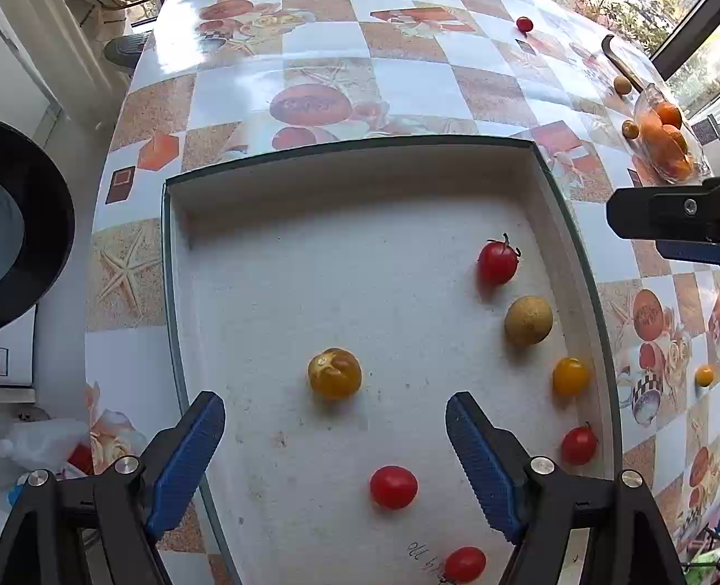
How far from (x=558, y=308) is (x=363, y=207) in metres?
0.135

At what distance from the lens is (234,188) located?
0.522 feet

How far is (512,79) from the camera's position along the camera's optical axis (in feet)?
0.786

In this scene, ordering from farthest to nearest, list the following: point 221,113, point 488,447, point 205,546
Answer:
point 221,113 > point 205,546 > point 488,447

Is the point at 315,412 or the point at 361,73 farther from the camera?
the point at 361,73

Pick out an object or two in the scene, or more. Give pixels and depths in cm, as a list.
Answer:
- shallow white tray (177,237): 14.7 cm
- orange-yellow tomato (335,373): 14.2 cm
- red stemmed tomato (497,262): 16.8 cm
- tan round fruit (529,321): 15.7 cm

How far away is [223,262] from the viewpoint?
0.166 meters

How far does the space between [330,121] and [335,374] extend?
0.515 feet

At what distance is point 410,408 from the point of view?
0.523ft

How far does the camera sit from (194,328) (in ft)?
0.497

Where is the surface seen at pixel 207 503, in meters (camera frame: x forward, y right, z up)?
(0.111, -0.062, -0.088)

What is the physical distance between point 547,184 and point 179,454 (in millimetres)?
218

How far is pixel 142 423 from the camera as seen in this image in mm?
142

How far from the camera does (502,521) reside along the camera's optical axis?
0.061 m

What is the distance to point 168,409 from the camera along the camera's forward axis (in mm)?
146

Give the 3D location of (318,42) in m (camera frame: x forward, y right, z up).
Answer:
(0.219, -0.029, 0.202)

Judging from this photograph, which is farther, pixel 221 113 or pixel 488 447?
pixel 221 113

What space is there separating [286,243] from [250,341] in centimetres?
5.3
